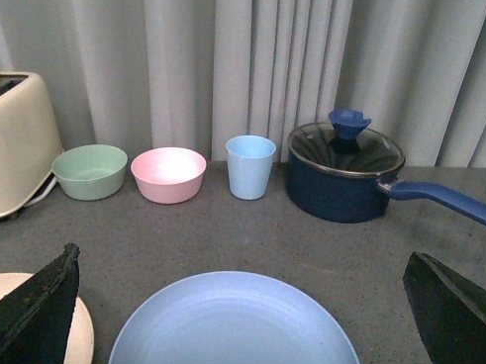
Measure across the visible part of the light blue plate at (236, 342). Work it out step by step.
True size ≈ 21.7 cm
Edges: (117, 339), (348, 339)
Size in the image = 348 - 117 = 231 px
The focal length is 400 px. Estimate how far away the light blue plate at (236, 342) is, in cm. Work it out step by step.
Distance = focal length * true size / size in the image = 400 * 21.7 / 231 = 37.6 cm
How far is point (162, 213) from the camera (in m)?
0.582
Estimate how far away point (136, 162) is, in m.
0.628
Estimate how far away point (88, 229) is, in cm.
54.5
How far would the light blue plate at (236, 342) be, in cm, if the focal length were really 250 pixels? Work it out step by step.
Distance = focal length * true size / size in the image = 250 * 21.7 / 231 = 23.5 cm
